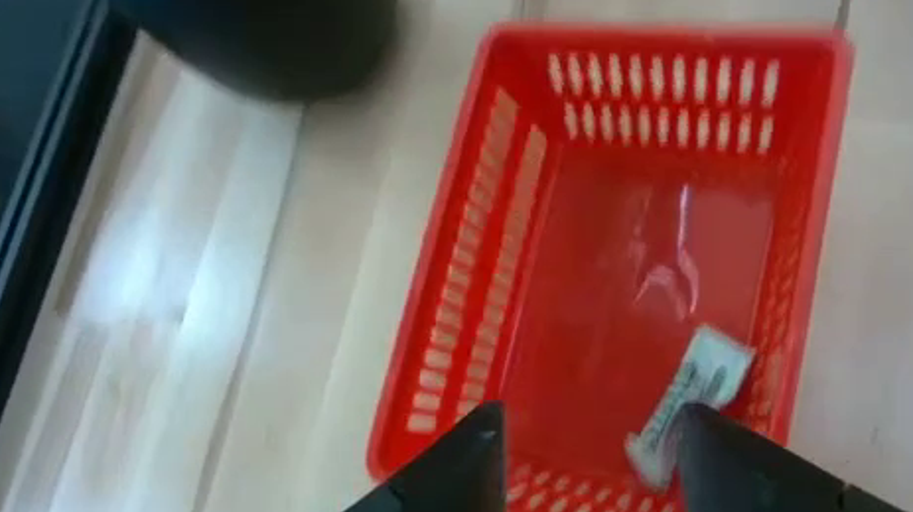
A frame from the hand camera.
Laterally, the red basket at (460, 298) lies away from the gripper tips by four centimetres to the left.
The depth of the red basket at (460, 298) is twenty-one centimetres.
